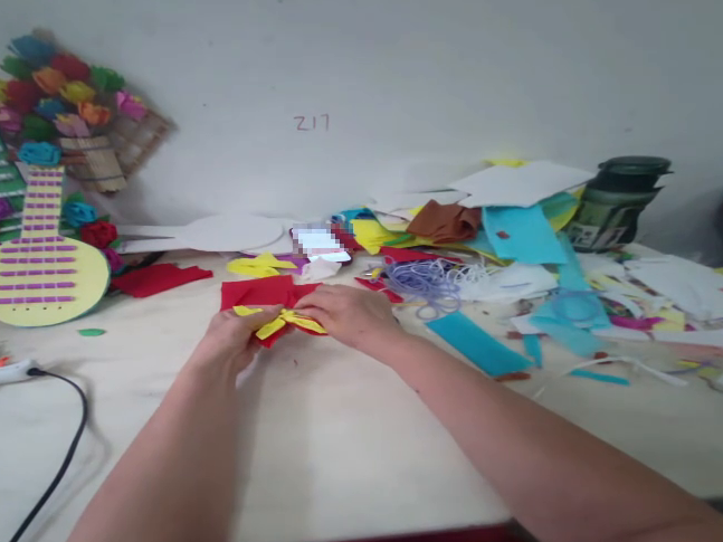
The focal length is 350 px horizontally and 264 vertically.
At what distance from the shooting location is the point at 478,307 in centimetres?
48.6

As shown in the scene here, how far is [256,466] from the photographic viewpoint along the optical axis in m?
0.247

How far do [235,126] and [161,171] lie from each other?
0.580 ft

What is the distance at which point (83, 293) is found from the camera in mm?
452

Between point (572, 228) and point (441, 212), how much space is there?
0.200 meters

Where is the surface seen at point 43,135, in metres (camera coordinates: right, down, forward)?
(-0.539, -0.310, 0.543)

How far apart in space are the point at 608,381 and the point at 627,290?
203 mm

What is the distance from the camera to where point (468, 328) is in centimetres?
44.5

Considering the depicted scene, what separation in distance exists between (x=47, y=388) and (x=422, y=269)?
19.86 inches

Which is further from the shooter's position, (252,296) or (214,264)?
(214,264)

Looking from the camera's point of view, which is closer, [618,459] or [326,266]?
[618,459]

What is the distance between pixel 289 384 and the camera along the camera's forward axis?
0.339 meters

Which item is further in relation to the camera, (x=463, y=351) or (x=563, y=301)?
(x=563, y=301)

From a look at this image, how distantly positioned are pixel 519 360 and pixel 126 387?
42.3cm

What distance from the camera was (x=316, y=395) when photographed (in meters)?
0.327

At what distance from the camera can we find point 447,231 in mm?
581

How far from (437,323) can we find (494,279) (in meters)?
0.120

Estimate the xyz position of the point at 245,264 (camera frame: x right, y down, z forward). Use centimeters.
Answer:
(-20.2, -1.5, 59.3)

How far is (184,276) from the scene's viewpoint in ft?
1.896

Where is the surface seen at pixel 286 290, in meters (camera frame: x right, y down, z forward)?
(-0.115, 0.039, 0.529)

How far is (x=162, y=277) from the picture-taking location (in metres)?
0.569

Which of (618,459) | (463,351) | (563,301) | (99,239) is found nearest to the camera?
(618,459)

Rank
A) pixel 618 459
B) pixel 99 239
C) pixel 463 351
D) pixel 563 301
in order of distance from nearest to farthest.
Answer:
pixel 618 459 → pixel 463 351 → pixel 563 301 → pixel 99 239
